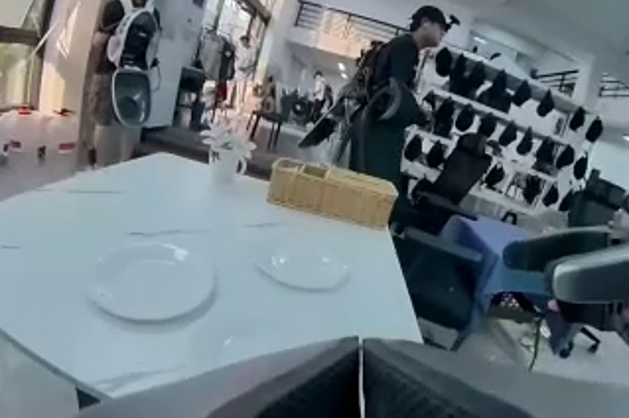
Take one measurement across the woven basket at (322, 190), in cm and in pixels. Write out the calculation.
Physical size ≈ 30.4 cm
Opposite edges: (271, 178), (391, 207)
Size in pixels = √((391 − 271)² + (207 − 178)²) = 123 px
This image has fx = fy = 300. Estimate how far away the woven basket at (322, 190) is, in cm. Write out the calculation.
Depth = focal length × physical size / size in pixels = 300 × 30.4 / 123 = 74.1 cm
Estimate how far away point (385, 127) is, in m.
1.11
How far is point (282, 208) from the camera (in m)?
0.71
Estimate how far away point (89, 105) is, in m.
1.99
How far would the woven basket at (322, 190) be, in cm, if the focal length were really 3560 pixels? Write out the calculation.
Depth = focal length × physical size / size in pixels = 3560 × 30.4 / 123 = 879.9 cm
